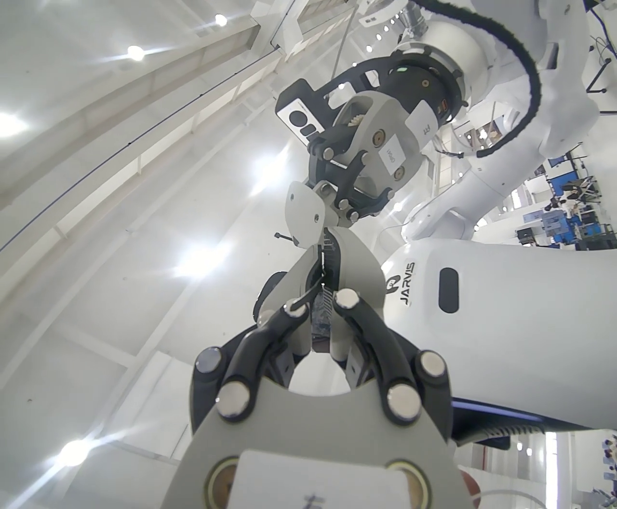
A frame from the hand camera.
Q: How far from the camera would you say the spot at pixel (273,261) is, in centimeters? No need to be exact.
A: Depth: 466 centimeters.
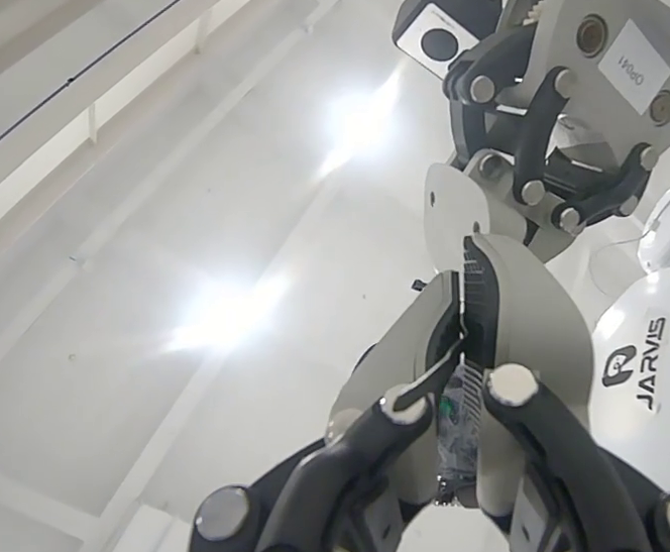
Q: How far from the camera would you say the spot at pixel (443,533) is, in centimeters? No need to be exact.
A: Depth: 396 centimeters.
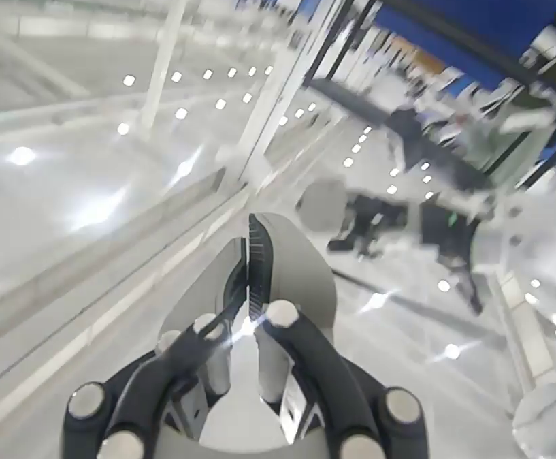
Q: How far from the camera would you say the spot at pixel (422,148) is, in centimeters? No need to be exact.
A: Depth: 34 centimeters.
